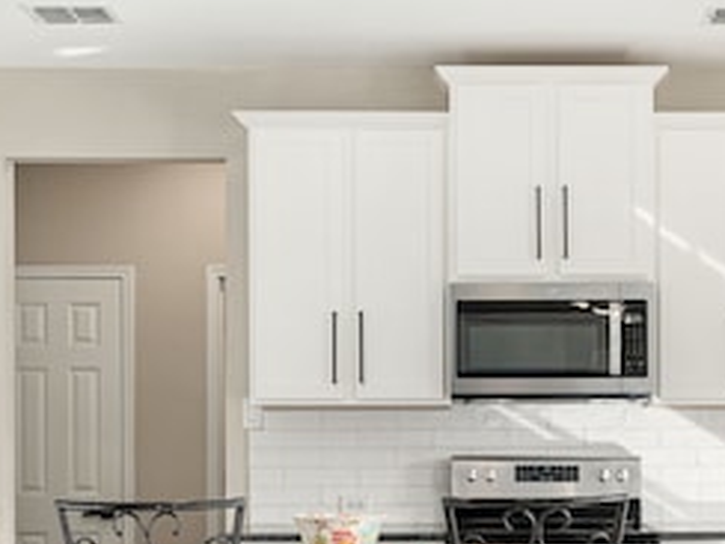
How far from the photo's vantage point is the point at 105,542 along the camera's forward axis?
7.34 meters

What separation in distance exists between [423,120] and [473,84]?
24cm

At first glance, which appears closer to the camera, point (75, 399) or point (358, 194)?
point (358, 194)

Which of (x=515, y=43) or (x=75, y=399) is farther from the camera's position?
(x=75, y=399)

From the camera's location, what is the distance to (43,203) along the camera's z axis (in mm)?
7668

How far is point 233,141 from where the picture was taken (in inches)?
236

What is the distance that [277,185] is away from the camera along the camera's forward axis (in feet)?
18.4

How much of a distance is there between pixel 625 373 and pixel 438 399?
2.31ft

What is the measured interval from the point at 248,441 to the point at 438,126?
1.45m

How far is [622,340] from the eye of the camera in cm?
533

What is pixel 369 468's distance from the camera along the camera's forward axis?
19.1 feet

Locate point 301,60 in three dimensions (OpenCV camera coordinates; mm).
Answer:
(-225, -806, 5854)

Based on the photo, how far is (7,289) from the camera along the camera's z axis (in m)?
6.11

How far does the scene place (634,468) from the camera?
5.57 m

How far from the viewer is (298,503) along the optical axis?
5.79 metres

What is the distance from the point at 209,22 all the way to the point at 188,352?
248 centimetres

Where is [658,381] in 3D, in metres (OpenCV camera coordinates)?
(1.10, 0.41, 5.43)

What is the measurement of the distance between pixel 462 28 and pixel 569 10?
16.9 inches

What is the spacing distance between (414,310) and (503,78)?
0.91m

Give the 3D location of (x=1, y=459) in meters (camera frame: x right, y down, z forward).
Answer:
(-1.43, 0.75, 6.01)
